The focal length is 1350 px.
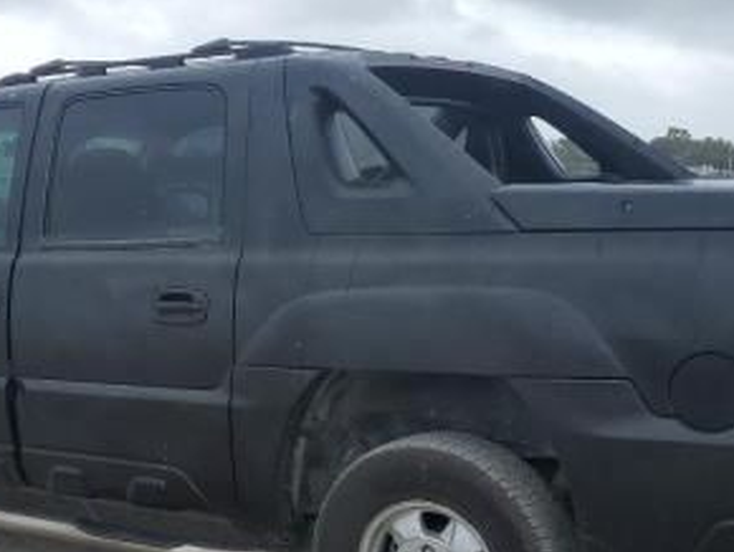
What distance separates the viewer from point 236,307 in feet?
13.5

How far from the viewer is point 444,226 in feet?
12.6

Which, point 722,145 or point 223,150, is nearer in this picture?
point 223,150

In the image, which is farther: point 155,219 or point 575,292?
point 155,219

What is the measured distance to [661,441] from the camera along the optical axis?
135 inches

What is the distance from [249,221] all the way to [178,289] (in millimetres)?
317

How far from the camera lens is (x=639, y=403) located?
349 cm

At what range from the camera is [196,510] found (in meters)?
4.32

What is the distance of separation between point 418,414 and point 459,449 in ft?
0.98

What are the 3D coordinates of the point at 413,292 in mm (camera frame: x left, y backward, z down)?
(-130, -3799, 48)

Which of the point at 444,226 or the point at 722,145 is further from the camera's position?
the point at 722,145

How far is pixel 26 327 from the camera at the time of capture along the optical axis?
4575 mm

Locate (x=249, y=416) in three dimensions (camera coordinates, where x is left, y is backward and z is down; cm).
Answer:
(36, -407, 43)

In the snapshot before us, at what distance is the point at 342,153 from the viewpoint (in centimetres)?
413

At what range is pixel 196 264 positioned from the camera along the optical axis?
13.9ft

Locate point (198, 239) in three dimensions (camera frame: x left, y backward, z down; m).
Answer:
(0.54, -4.29, -0.12)

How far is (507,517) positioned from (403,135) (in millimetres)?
1159

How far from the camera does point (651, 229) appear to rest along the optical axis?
11.4 feet

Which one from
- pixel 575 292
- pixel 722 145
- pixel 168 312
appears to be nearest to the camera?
pixel 575 292

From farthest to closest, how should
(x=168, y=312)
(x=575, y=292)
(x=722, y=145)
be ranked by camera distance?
(x=722, y=145)
(x=168, y=312)
(x=575, y=292)

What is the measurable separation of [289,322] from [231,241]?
381 millimetres

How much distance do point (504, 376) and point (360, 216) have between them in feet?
2.22

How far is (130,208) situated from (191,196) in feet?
0.86
